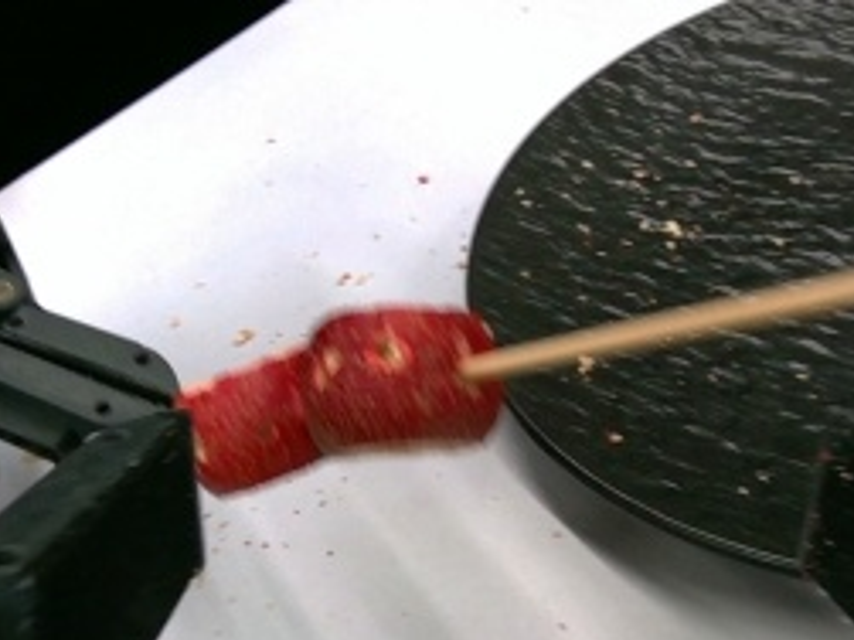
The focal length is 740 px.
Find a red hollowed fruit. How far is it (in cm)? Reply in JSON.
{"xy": [389, 393], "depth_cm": 10.3}
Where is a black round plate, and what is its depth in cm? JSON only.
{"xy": [757, 161], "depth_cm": 21.0}
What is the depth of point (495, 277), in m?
0.20
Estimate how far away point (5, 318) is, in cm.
15.0
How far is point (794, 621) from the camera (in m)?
0.14
